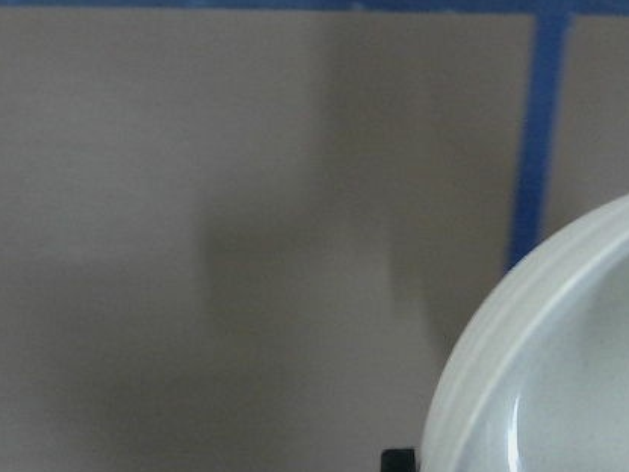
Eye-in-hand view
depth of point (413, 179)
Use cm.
Point (413, 179) sits about 20.3 cm away.

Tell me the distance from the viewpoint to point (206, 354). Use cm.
The camera is 20.8 cm from point (206, 354).

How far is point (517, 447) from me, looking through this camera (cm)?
17.3 cm, roughly.

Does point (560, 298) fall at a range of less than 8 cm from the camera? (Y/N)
N.

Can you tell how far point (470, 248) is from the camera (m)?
About 0.210 m.

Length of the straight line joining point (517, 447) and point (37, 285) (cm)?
Looks like 13.5 cm.

